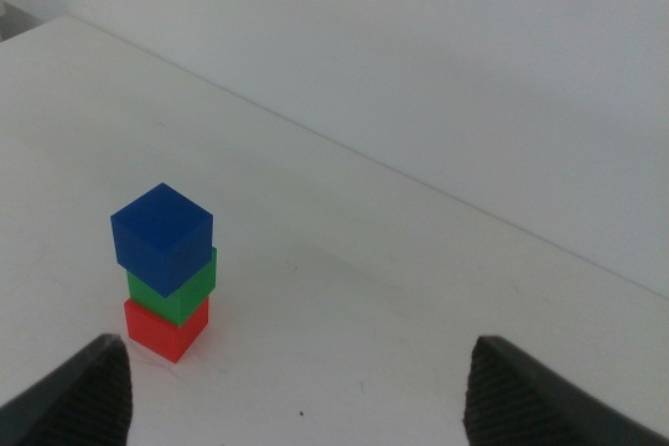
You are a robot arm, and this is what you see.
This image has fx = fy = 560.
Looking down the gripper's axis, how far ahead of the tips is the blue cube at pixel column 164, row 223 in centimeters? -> 27 cm.
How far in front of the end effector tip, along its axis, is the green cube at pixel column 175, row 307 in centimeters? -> 28 cm.
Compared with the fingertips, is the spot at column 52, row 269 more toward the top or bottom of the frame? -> Top.
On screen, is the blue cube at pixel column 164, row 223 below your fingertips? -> No.
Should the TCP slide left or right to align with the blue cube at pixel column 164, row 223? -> Left.
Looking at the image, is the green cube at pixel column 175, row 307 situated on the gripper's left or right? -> Left.
